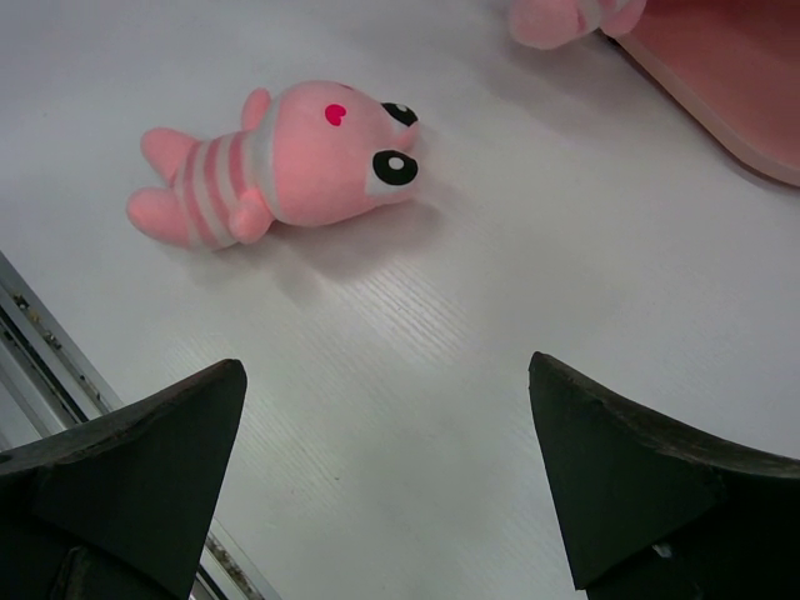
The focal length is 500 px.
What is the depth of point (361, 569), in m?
0.309
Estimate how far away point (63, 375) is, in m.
0.377
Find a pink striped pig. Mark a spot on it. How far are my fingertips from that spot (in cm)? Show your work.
Where the fingertips would meet: pixel (385, 367), depth ≈ 14.9 cm
Pink striped pig: pixel (318, 156), depth ≈ 29.6 cm
Ahead = object depth - fingertip depth = 29.6 - 14.9 = 14.7 cm
Right of the fingertips ≈ -4.6 cm
Down from the fingertips ≈ -10.7 cm
Total distance = √(ahead² + right² + down²) = √(14.7² + (-4.6)² + (-10.7)²) = 18.8 cm
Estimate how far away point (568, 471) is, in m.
0.114
